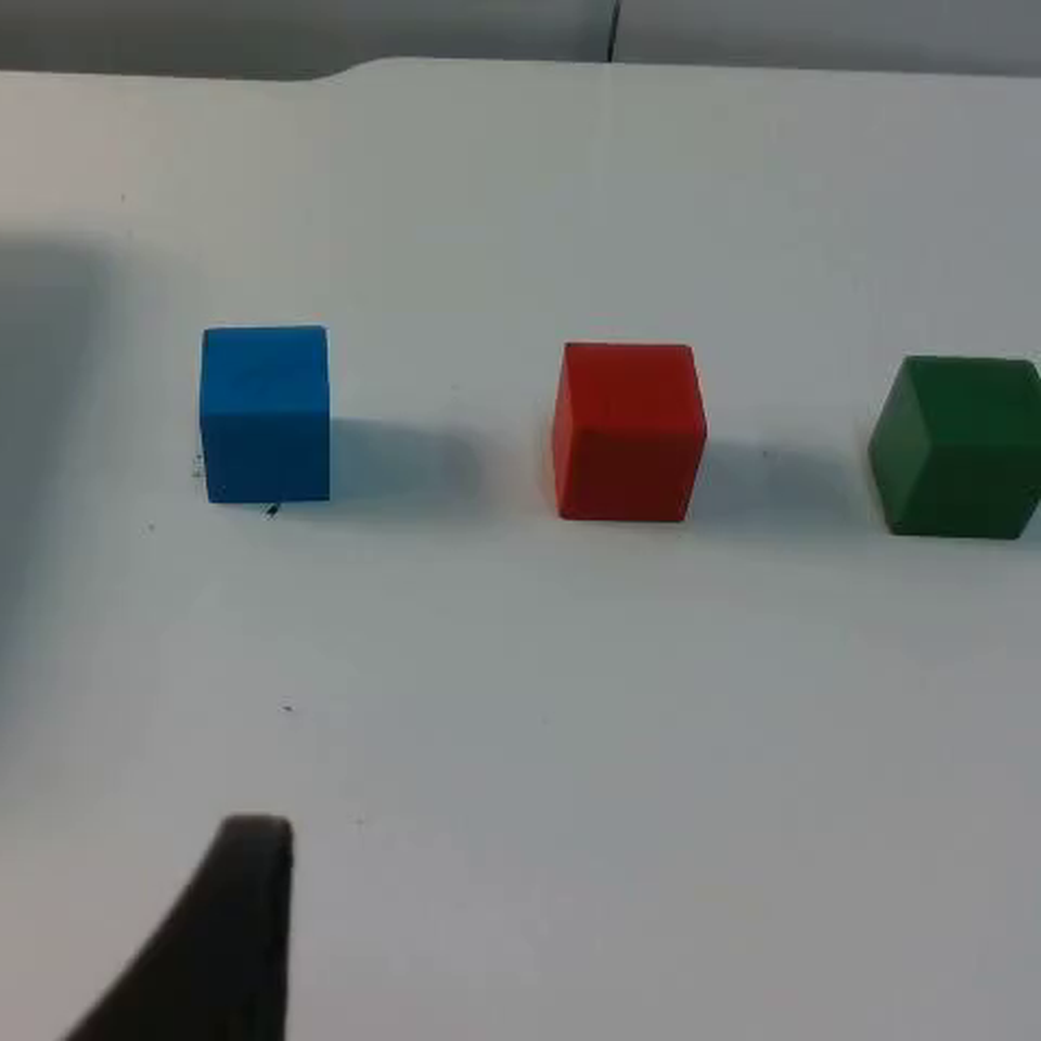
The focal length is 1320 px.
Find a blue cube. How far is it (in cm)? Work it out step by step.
Position in the image: (263, 410)
Edges: (264, 328), (264, 502)
Size in pixels = 502 - 328 = 174 px
Real size: about 6.8 cm
Distance from the camera = focal length * real size / size in pixels = 1320 * 6.8 / 174 = 51.6 cm
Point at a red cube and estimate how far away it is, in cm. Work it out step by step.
Position in the image: (630, 413)
Edges: (627, 518), (632, 345)
Size in pixels = sqrt((632 - 627)^2 + (518 - 345)^2) = 173 px
Real size: about 6.7 cm
Distance from the camera = focal length * real size / size in pixels = 1320 * 6.7 / 173 = 51.1 cm
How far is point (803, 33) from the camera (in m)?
0.75
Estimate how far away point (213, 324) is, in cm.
59.7
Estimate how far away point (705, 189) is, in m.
0.66
